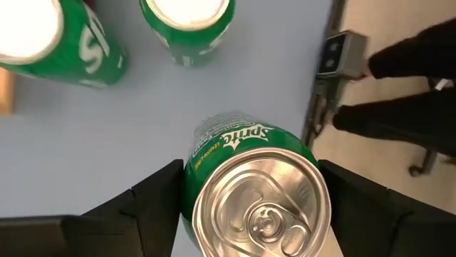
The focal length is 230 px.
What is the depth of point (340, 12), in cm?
28.1
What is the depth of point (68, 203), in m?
0.261
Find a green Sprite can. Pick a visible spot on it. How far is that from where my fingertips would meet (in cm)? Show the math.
Where the fingertips would meet: pixel (251, 171), depth ≈ 11.0 cm
Green Sprite can: pixel (257, 204), depth ≈ 9.0 cm
Ahead = object depth − fingertip depth = 9.0 − 11.0 = -2.0 cm
Right of the fingertips ≈ 0.1 cm
Down from the fingertips ≈ 1.0 cm
Straight-line distance = √(ahead² + right² + down²) = √((-2.0)² + 0.1² + 1.0²) = 2.2 cm
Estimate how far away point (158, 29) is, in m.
0.150
